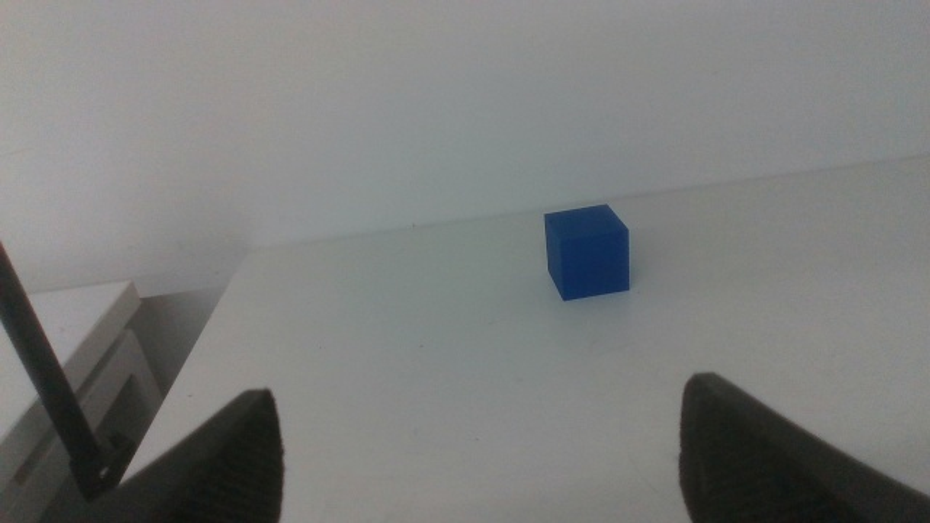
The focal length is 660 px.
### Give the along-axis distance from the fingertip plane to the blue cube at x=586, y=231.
Approximately 0.347 m.

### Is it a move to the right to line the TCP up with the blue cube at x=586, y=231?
Yes.

